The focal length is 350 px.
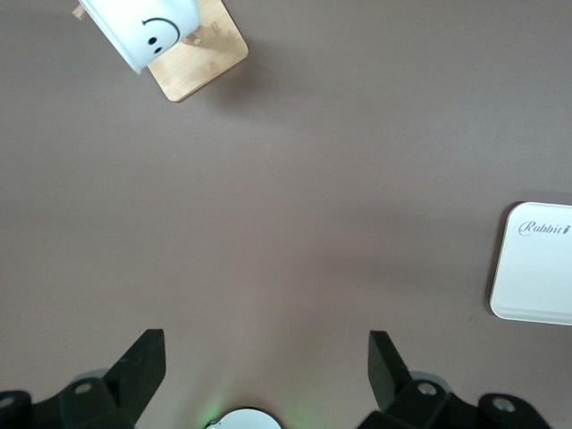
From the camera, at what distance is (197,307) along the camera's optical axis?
2.186 ft

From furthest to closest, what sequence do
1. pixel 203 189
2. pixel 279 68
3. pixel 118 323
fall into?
pixel 118 323 > pixel 203 189 > pixel 279 68

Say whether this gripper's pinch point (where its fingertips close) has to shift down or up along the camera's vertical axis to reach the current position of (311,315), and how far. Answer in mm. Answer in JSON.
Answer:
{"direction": "down", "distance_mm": 123}

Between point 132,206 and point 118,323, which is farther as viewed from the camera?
point 118,323

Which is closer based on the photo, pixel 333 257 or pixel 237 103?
pixel 237 103

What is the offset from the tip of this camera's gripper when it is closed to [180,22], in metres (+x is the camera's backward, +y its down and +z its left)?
(-0.141, -0.236, 0.086)

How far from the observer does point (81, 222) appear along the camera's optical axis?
2.103ft

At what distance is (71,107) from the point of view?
0.60 meters

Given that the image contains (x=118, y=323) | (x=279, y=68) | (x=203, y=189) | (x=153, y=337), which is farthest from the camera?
(x=118, y=323)

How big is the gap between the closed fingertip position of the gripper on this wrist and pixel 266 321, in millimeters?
522

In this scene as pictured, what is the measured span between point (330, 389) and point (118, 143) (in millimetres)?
618

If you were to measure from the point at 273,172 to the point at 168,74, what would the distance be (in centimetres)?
23.9

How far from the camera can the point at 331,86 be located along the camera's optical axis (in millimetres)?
582

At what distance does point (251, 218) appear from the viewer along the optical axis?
630mm

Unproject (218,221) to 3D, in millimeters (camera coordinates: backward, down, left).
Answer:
(-632, 5, 128)

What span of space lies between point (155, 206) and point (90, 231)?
0.442 feet

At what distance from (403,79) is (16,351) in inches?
35.64

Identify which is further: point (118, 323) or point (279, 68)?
point (118, 323)

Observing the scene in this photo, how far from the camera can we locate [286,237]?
0.63 metres

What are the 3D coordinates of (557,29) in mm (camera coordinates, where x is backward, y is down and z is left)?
(-554, -304, -431)

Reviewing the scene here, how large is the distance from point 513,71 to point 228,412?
2.704 ft

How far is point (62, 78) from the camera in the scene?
1.946ft

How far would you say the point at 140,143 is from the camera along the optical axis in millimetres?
610

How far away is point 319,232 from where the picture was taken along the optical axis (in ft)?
2.07

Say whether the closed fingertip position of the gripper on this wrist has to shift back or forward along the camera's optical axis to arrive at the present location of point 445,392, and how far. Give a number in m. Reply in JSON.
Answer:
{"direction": "back", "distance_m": 0.061}

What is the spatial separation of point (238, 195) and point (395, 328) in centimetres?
39.0

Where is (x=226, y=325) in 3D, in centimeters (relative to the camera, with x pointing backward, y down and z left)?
(-67.2, 20.9, 12.1)
